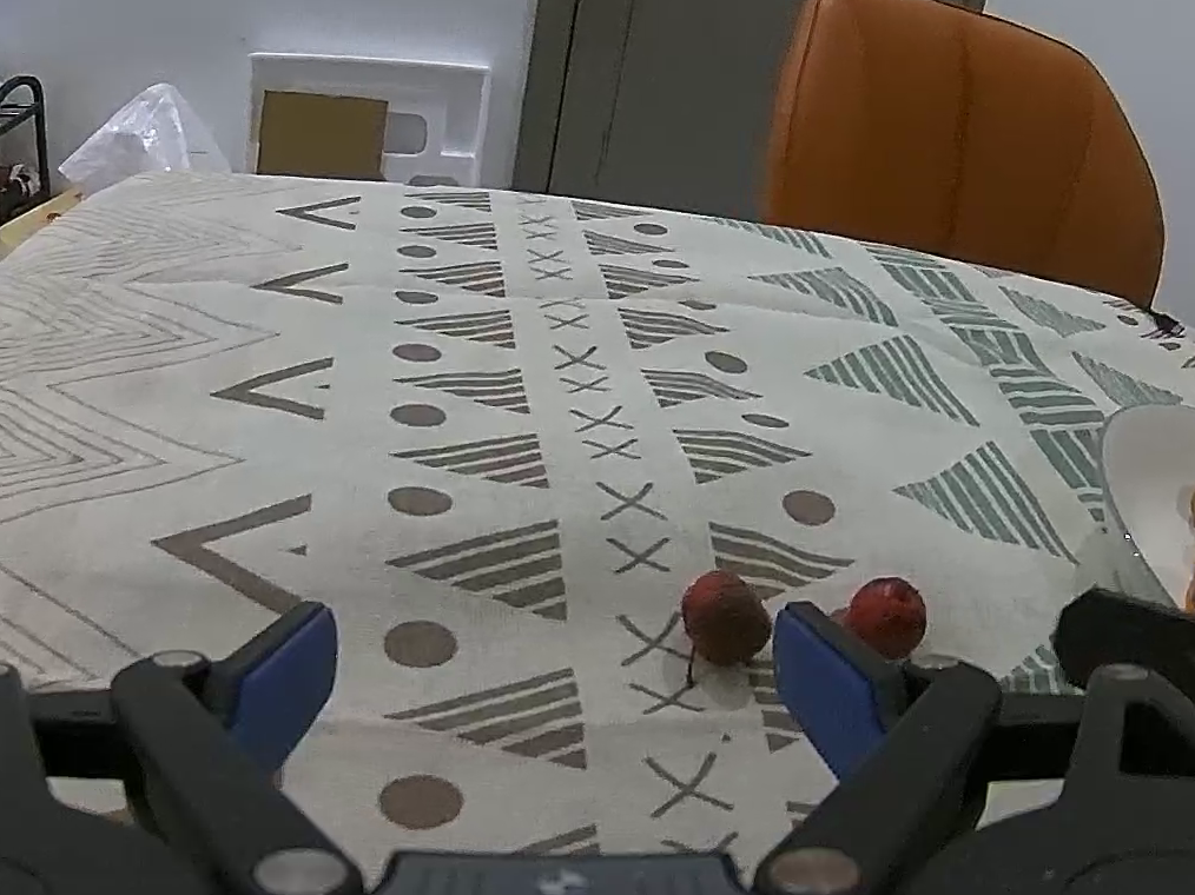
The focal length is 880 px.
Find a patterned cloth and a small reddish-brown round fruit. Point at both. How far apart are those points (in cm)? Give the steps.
Patterned cloth: pixel (480, 422), depth ≈ 30.2 cm
Small reddish-brown round fruit: pixel (728, 623), depth ≈ 22.3 cm
Gap across the image ≈ 8.9 cm
Depth gap = 30.2 - 22.3 = 7.9 cm
Total distance = √(gap across the image² + depth gap²) = √(8.9² + 7.9²) = 11.9 cm
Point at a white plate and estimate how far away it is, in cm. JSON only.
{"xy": [1154, 448], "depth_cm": 31.0}
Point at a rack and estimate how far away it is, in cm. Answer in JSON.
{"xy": [8, 113], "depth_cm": 144.9}
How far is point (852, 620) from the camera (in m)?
0.24
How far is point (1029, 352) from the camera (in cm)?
42.6
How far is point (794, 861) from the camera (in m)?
0.06
